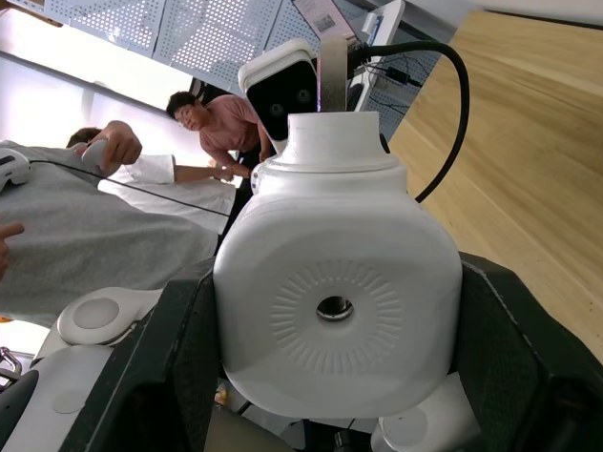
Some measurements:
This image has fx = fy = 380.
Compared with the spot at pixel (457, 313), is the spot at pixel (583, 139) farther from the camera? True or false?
true
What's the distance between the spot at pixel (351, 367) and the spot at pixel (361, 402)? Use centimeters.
1.0
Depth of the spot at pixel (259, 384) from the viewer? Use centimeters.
8.9
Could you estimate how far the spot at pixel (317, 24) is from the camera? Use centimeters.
123.9
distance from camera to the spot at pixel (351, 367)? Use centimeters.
8.7
